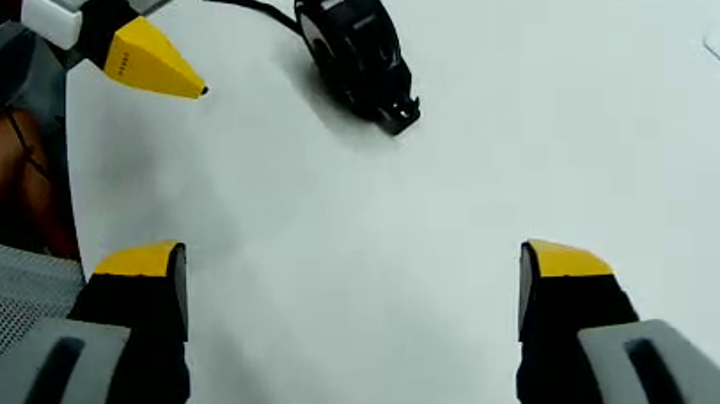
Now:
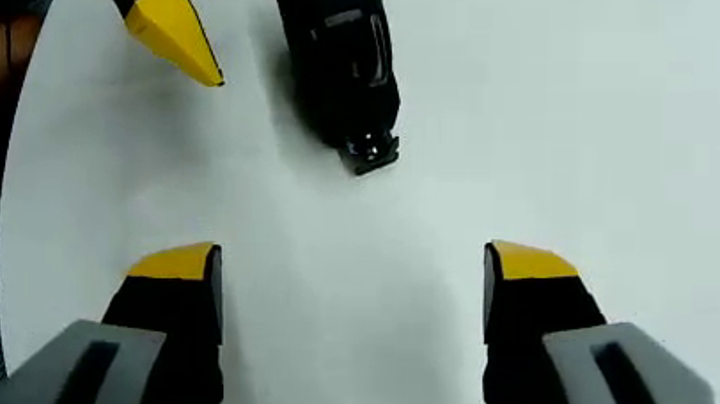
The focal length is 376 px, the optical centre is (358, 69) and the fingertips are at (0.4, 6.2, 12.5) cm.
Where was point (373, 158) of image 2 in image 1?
[404, 118]
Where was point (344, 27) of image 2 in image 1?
[367, 27]
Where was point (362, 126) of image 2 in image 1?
[388, 99]
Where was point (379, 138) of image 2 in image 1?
[403, 104]
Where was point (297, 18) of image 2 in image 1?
[330, 33]
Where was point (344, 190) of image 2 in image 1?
[387, 149]
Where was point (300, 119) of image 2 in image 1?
[340, 109]
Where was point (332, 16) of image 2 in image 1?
[357, 23]
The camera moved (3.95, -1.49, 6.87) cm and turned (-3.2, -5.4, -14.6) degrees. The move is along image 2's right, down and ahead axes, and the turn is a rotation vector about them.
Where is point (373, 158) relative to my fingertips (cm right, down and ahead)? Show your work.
Same point in image 1: (404, 118)
Lens distortion: small
Without the rotation = (404, 118) rotated by (3.2, 5.4, 14.6) degrees = (428, 112)
Parallax in x = 428 - 373 = 55 px
Pixels from centre = 428 - 358 = 70 px
Depth = (focal length · move right - pixels from centre · move ahead) / parallax = (376 · 3.95 - 70 · 6.87) / 55 = (1485.2 - 480.9) / 55 = 1004.3 / 55 = 18.3 cm
Right of the camera = (x - centre x) · depth / focal length = (373 - 358) · 18.3 / 376 = 0.7 cm
Down from the camera = (y - centre y) · depth / focal length = (158 - 69) · 18.3 / 376 = 4.3 cm
From the fingertips = (right, down, depth) - fingertips = (0.7, 4.3, 18.3) - (0.4, 6.2, 12.5) = (0.3, -1.9, 5.8) cm
Is that point where the fingertips would close? no
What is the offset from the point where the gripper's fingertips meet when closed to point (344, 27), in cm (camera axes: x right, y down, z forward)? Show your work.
Same point in image 1: (367, 27)
Lens distortion: small
Without the rotation = (367, 27) rotated by (3.2, 5.4, 14.6) degrees = (416, 14)
Parallax in x = 416 - 344 = 72 px
Pixels from centre = 416 - 358 = 58 px
Depth = (focal length · move right - pixels from centre · move ahead) / parallax = (376 · 3.95 - 58 · 6.87) / 72 = (1485.2 - 398.46) / 72 = 1086.74 / 72 = 15.1 cm
Right of the camera = (x - centre x) · depth / focal length = (344 - 358) · 15.1 / 376 = -0.6 cm
Down from the camera = (y - centre y) · depth / focal length = (27 - 69) · 15.1 / 376 = -1.7 cm
From the fingertips = (right, down, depth) - fingertips = (-0.6, -1.7, 15.1) - (0.4, 6.2, 12.5) = (-1.0, -7.9, 2.6) cm
Is that point where the fingertips would close? no
